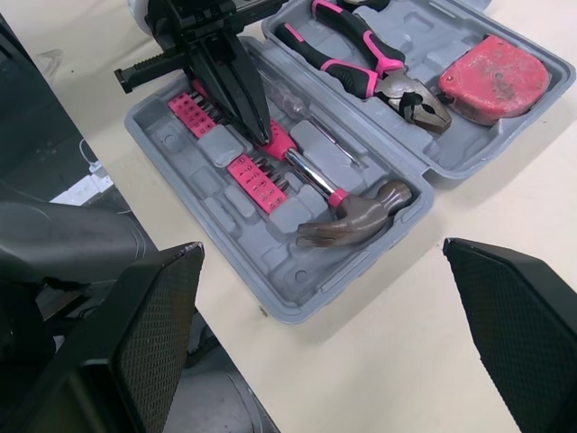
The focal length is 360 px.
Could you tell me the width of the red tape measure @ (491, 78) (cm)? Digits only.
=> 5.9
Does the tool case @ (270, 289) or the pliers @ (387, 63) sit farther from the camera?
=> pliers
